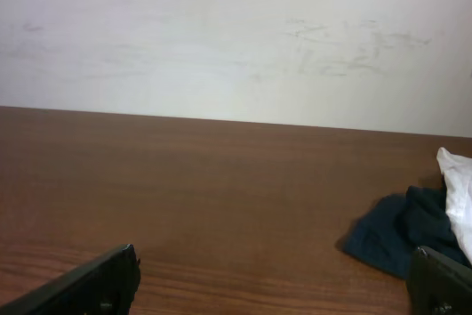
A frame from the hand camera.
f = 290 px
Is the cloth at (404, 224) on the gripper's right or left side?
Right

How far must the end effector move forward until its tips are level with the cloth at (404, 224)?
8.1 inches

